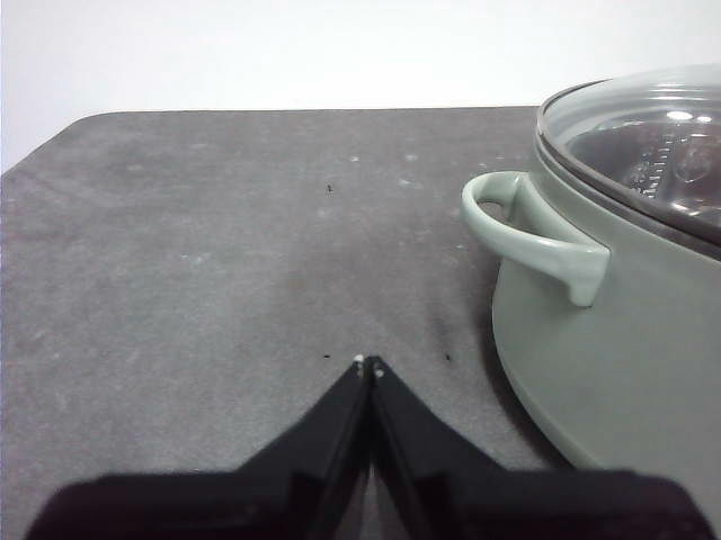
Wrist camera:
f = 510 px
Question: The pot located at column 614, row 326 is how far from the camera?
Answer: That's 19.1 centimetres.

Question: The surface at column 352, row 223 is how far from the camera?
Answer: That's 45.4 centimetres.

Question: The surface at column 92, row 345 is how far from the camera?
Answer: That's 31.7 centimetres.

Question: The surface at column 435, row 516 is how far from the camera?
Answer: That's 5.9 centimetres.

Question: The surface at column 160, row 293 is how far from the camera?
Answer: That's 36.4 centimetres.

